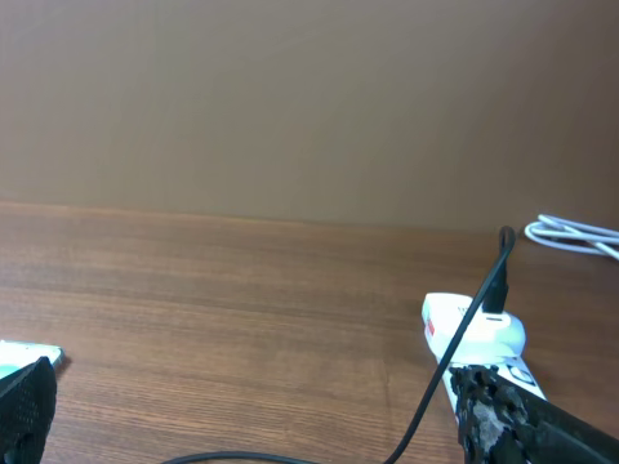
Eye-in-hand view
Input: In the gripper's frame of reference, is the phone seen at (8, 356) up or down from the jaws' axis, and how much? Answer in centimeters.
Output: 17.0 down
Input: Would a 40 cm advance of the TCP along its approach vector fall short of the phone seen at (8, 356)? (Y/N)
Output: N
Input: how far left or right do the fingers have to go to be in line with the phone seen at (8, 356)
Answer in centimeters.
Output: 21.2 left
